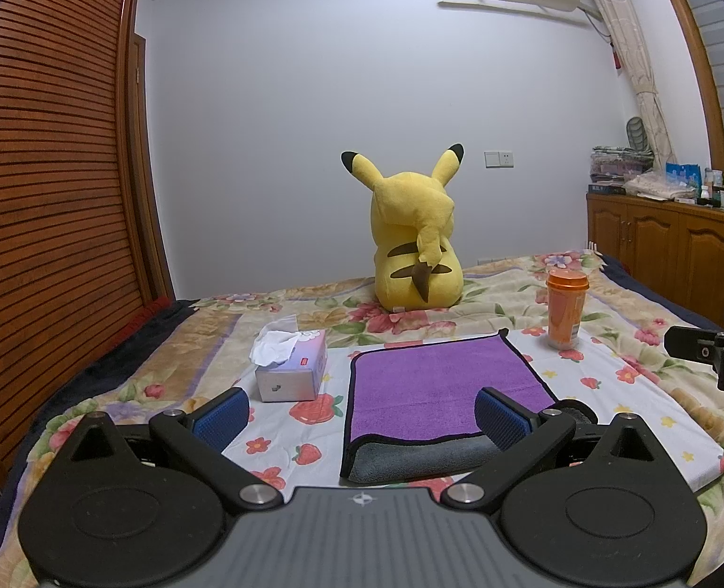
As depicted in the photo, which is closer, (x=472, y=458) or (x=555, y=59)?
(x=472, y=458)

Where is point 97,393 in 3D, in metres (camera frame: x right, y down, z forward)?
(-0.486, 0.176, 0.489)

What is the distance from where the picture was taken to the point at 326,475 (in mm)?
353

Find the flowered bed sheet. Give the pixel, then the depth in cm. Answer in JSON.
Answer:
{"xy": [611, 389], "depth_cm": 41.4}

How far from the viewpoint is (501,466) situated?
67 millimetres

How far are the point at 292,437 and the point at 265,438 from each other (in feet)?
0.126

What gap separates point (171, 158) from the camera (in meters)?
1.717

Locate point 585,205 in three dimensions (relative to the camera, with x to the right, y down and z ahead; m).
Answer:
(1.358, -0.555, 1.779)

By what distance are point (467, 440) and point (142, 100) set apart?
7.485ft

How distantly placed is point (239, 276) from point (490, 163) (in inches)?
60.66

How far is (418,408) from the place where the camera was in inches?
18.10

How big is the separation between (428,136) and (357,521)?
6.283ft

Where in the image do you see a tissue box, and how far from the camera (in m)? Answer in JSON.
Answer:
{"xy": [293, 367], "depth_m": 0.502}

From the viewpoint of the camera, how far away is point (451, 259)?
0.906 metres

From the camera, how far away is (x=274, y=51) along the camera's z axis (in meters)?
1.559

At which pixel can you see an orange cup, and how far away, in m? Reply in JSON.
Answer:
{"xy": [565, 309], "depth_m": 0.537}

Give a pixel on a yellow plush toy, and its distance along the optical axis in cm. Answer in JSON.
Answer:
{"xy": [416, 238], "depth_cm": 85.8}

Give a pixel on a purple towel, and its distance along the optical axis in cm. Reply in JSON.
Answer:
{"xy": [437, 384], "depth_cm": 51.0}

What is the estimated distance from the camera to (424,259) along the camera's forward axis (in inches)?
32.43

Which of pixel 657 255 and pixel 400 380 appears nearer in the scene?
pixel 400 380

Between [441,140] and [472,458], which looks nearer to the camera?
[472,458]

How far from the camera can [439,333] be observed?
73.8 cm
